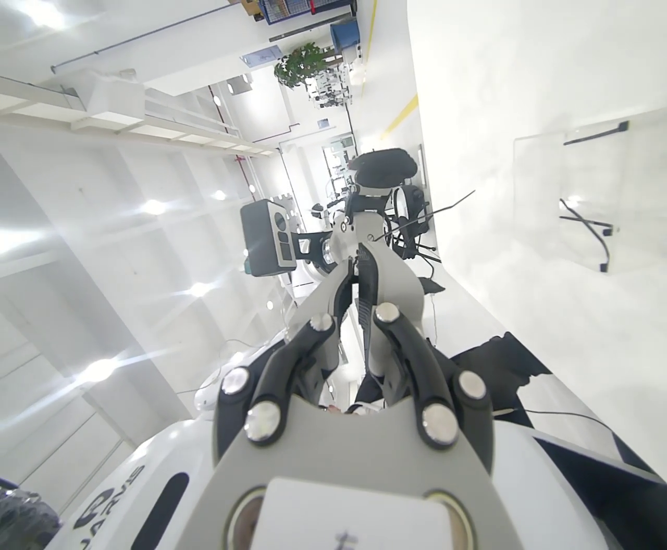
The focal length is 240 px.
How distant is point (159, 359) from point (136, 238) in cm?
199.2

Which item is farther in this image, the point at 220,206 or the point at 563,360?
the point at 220,206

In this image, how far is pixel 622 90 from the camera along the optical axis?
147 millimetres

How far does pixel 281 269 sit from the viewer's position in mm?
198

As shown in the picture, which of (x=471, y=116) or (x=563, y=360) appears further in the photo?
(x=471, y=116)

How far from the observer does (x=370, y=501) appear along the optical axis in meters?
0.047

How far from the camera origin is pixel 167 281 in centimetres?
402.7

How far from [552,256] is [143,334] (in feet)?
16.283

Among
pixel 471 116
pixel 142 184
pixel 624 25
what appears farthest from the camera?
pixel 142 184

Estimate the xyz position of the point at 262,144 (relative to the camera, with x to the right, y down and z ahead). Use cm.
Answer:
(-256.8, -316.9, 651.6)

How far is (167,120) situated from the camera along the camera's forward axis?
13.904 ft

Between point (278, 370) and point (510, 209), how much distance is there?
1.035ft

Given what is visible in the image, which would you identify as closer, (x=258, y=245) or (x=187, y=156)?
(x=258, y=245)

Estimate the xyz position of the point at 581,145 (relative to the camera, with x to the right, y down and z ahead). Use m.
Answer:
(0.178, -0.087, 0.181)

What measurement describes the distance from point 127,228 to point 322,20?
4.846 m

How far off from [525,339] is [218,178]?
21.535ft

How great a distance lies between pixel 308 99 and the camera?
19.877 feet

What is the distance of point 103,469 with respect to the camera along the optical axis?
296.0 centimetres

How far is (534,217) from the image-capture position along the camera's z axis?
0.809 feet

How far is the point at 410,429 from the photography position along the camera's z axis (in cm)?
5.7

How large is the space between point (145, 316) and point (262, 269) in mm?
4823

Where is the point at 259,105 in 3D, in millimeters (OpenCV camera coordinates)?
(-2495, -4011, 6131)

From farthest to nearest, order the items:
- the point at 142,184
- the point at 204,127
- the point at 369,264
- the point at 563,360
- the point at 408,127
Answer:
1. the point at 204,127
2. the point at 142,184
3. the point at 408,127
4. the point at 563,360
5. the point at 369,264
